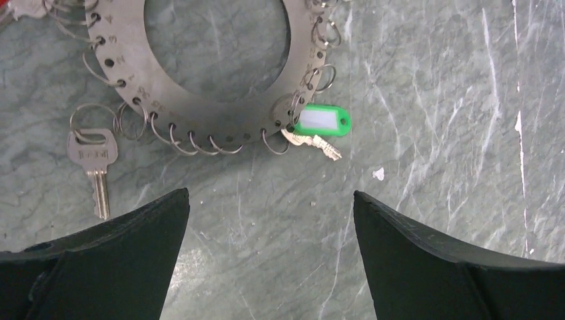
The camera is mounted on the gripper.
Q1. Could you tell me whether the green tag at pixel (324, 120) would fit into a gap 5 centimetres wide?
A: Yes B: No
A1. A: Yes

